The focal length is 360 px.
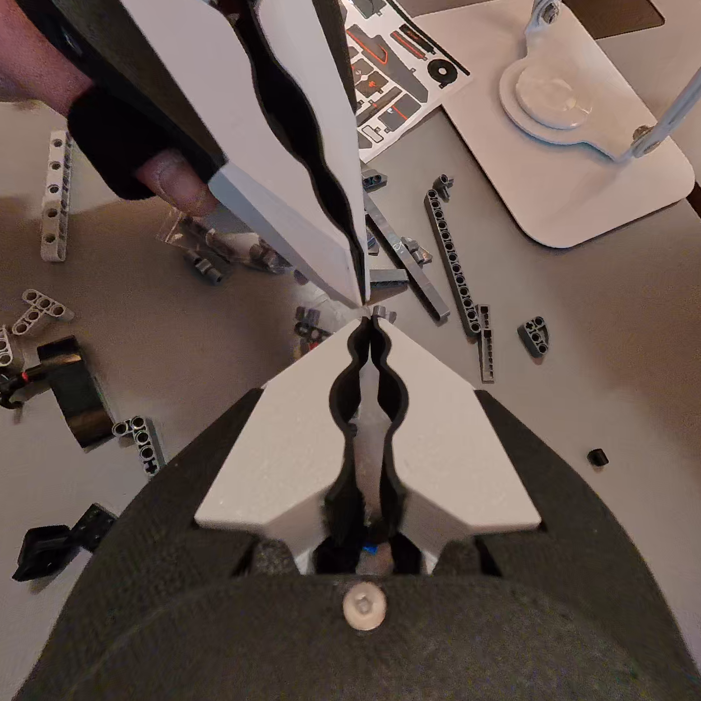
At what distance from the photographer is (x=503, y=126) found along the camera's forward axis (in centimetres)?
27.0

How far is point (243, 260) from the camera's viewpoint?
0.22 metres

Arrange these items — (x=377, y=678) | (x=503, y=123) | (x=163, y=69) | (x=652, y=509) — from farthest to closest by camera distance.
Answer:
(x=503, y=123) > (x=652, y=509) > (x=163, y=69) > (x=377, y=678)

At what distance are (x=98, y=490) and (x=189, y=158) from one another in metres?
0.16

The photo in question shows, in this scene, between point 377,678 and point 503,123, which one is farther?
point 503,123

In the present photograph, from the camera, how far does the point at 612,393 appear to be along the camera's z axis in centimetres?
21.9

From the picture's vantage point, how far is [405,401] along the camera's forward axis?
0.09 m

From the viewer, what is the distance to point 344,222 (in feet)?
0.42

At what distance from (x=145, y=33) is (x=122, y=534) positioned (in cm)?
10.9

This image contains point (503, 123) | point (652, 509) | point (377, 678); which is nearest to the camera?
point (377, 678)

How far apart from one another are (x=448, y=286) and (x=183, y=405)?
170mm

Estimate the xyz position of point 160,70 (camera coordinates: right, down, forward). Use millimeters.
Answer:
(-45, -68, 91)

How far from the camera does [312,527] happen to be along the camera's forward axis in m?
0.07

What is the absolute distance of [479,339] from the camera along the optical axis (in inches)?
8.65

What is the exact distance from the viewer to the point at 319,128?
0.12 metres

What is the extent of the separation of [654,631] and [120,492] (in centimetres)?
20.7

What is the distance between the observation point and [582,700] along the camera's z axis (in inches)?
1.56

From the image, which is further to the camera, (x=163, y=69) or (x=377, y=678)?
(x=163, y=69)

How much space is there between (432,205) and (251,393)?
198mm

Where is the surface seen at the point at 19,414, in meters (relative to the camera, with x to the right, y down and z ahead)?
(-0.163, 0.032, 0.190)

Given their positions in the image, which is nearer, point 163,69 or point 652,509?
point 163,69

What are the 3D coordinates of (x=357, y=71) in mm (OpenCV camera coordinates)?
(6, -209, 274)

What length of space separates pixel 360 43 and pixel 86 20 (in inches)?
10.43
